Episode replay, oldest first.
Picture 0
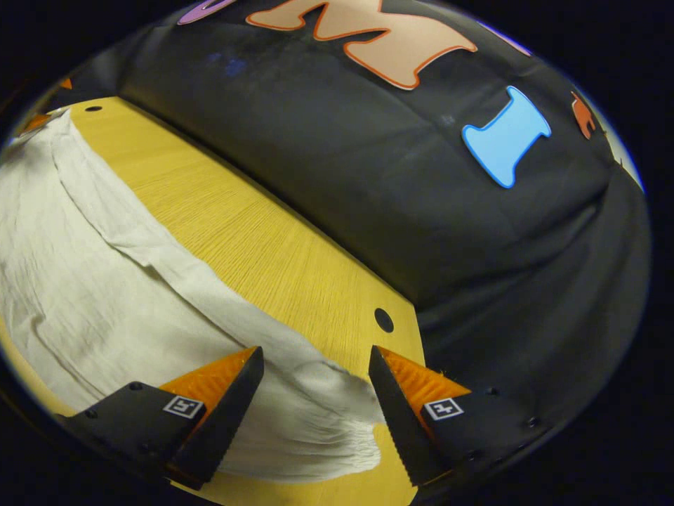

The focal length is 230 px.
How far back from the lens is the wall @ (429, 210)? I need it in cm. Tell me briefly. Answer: Looks like 36.9 cm.
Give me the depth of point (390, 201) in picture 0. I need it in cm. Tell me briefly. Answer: Maybe 36.4 cm.
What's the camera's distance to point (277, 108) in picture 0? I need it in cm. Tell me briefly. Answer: Somewhere near 27.0 cm.
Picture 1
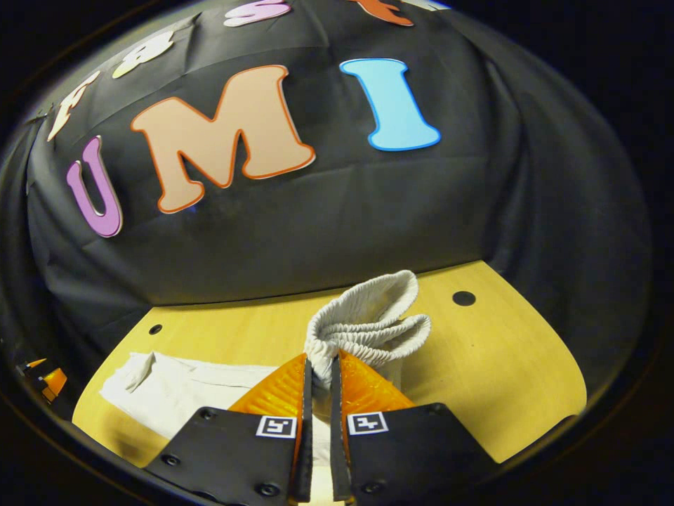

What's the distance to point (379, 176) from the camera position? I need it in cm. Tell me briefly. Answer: Maybe 40.2 cm.
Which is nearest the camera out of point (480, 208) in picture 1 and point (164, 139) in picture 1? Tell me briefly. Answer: Point (164, 139) in picture 1, it seems.
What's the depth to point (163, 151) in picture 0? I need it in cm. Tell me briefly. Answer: Maybe 26.4 cm.
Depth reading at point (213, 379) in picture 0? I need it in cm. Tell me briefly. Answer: The depth is 8.3 cm.
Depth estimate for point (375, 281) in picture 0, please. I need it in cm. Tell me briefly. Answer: Around 49.1 cm.
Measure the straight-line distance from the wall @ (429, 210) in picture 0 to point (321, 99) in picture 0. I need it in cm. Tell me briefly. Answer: Just about 27.5 cm.
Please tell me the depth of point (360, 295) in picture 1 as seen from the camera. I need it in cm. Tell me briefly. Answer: Maybe 18.3 cm.
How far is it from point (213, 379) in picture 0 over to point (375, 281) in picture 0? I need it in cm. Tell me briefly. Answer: Approximately 43.4 cm.
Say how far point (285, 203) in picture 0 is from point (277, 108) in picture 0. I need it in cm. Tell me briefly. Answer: Close to 21.5 cm.
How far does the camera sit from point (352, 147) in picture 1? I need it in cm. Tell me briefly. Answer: It's roughly 36.5 cm from the lens.
